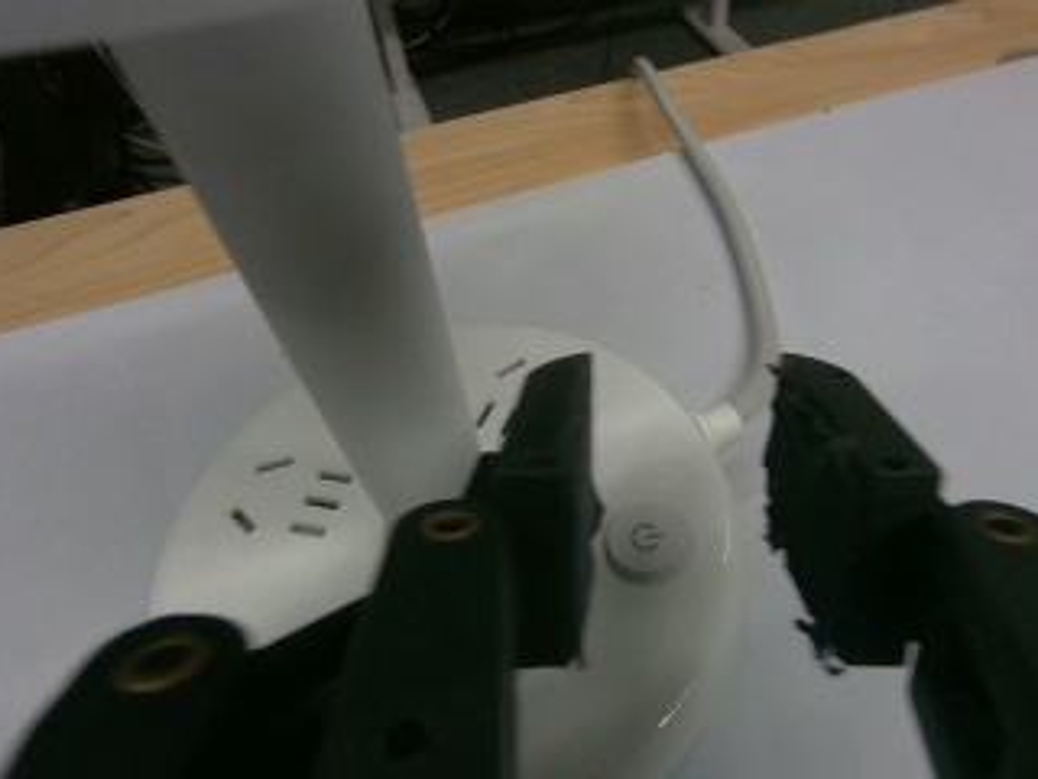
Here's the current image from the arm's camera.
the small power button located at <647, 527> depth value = 14 centimeters
